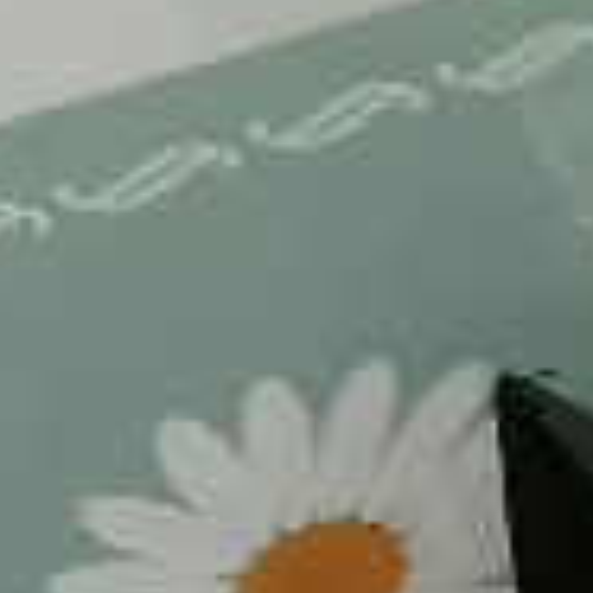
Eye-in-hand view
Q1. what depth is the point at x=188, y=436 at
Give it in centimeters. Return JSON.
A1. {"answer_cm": 30.0}

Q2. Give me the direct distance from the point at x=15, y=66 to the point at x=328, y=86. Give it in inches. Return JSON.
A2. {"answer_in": 2.2}

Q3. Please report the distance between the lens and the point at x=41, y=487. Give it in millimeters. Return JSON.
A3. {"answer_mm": 297}

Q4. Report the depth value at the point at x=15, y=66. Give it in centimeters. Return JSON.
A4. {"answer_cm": 24.7}

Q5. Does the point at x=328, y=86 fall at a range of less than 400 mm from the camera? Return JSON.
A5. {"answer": true}

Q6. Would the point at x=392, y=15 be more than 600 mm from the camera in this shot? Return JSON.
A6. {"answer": false}

